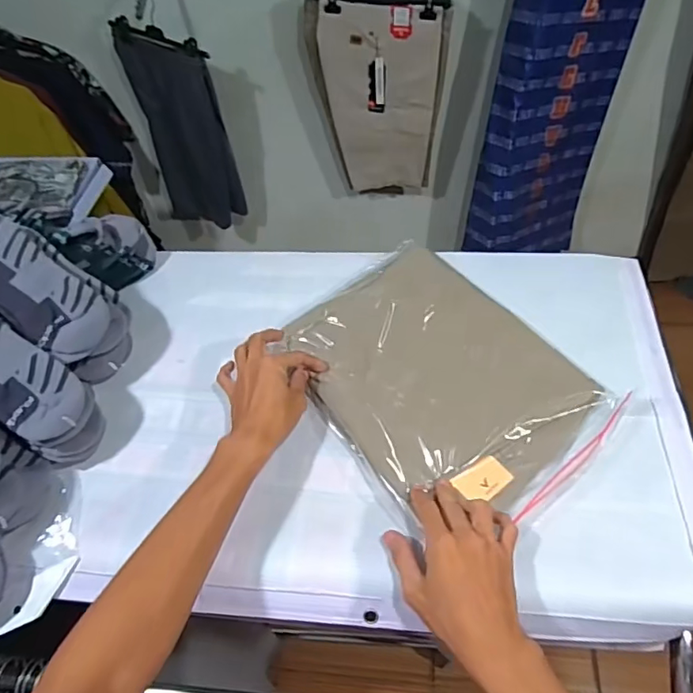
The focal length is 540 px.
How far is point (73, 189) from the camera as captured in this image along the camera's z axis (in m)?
1.09

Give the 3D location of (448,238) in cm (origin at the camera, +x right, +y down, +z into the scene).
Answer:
(35.5, -37.4, 185.7)

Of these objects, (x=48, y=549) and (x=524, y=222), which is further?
(x=524, y=222)

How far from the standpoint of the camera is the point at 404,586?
476 millimetres

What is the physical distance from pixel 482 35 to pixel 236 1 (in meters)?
0.68

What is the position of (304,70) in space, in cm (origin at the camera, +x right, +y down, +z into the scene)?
(-11.8, -76.9, 149.4)

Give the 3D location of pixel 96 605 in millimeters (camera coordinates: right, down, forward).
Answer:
(-193, 200, 414)

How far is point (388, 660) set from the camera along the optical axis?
1292mm

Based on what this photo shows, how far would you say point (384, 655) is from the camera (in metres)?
1.29

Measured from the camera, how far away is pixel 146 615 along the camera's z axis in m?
0.41

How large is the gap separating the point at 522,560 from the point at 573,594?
0.168 feet

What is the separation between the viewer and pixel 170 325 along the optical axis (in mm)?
720

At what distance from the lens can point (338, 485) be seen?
581 mm

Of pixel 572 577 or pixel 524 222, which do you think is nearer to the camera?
pixel 572 577

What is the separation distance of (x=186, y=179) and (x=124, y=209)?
203mm

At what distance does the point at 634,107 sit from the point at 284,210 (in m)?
1.15

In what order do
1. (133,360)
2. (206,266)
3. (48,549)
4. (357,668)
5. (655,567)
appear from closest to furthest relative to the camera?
(655,567), (48,549), (133,360), (206,266), (357,668)

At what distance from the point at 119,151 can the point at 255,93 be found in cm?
42.1

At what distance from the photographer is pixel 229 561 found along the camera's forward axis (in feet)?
1.72

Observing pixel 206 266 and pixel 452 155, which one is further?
pixel 452 155

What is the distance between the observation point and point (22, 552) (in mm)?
546

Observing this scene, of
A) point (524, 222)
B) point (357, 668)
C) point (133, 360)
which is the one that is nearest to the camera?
point (133, 360)
